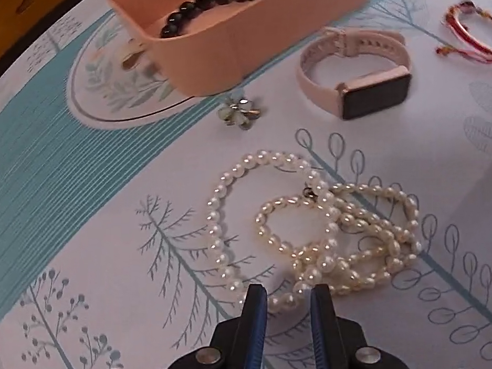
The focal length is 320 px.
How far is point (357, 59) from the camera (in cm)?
18.4
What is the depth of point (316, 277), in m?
0.137
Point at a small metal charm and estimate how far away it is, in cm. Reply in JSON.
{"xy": [238, 113], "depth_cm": 16.8}
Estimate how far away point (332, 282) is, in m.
0.138
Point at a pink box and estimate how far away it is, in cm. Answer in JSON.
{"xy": [223, 44], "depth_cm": 15.7}
